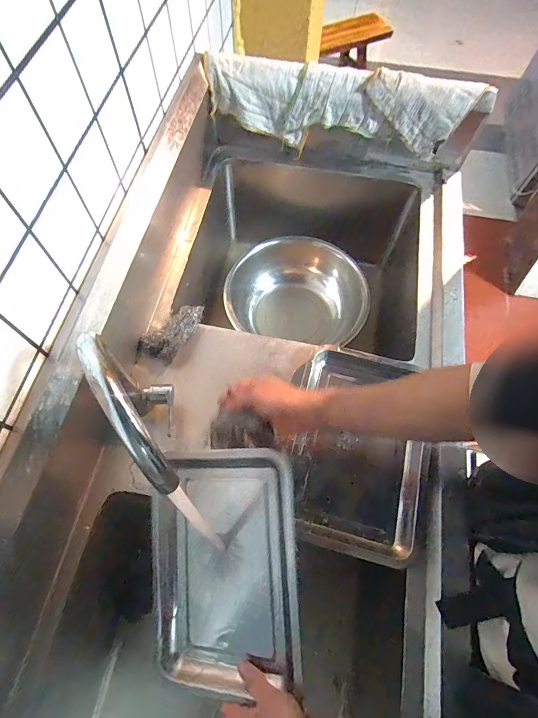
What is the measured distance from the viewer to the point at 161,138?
663 millimetres

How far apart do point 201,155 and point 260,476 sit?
0.726 metres

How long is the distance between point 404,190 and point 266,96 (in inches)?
14.33

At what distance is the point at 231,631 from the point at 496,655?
0.314m

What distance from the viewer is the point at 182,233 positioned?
2.535 feet

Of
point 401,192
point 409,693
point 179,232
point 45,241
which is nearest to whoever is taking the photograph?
point 409,693

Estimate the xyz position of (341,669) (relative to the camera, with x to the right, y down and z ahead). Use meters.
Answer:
(0.122, 0.523, 0.605)

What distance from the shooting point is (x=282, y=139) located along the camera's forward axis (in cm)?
83.8

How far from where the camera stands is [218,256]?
1057 mm

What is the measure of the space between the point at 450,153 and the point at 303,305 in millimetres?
466

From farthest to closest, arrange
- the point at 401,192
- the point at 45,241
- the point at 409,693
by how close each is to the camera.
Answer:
the point at 401,192, the point at 45,241, the point at 409,693

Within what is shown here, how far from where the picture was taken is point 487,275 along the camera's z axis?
67.10 inches

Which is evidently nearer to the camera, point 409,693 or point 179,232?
point 409,693

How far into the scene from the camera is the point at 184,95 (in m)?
0.709

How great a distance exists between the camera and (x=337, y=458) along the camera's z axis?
56.9 cm

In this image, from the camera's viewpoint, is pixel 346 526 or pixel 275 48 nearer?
pixel 346 526

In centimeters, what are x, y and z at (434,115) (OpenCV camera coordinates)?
(32.0, -46.9, 74.8)

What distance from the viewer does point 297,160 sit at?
863 millimetres

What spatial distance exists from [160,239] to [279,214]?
0.326m

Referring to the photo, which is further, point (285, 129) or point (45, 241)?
point (285, 129)

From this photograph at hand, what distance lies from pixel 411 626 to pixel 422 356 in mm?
398

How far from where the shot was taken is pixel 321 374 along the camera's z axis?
0.642 meters

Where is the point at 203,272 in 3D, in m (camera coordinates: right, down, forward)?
(-0.188, -0.241, 1.052)
